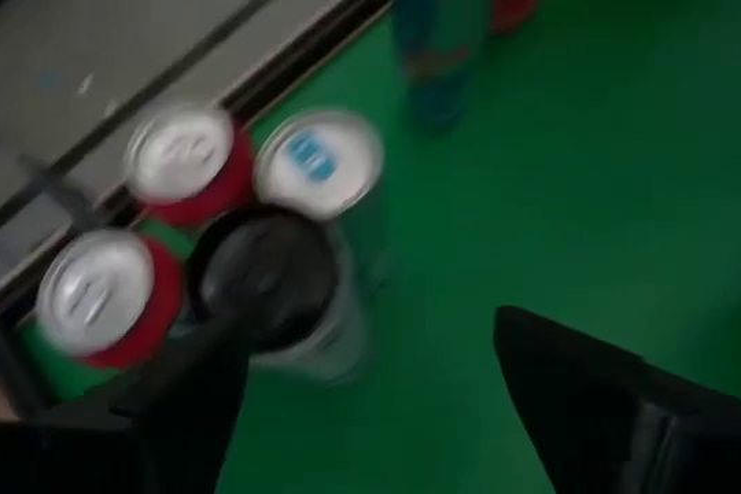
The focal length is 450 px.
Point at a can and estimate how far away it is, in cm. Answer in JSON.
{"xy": [190, 162], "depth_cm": 21.3}
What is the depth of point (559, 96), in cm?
33.2
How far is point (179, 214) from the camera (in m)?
0.214
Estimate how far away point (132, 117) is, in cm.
151.1
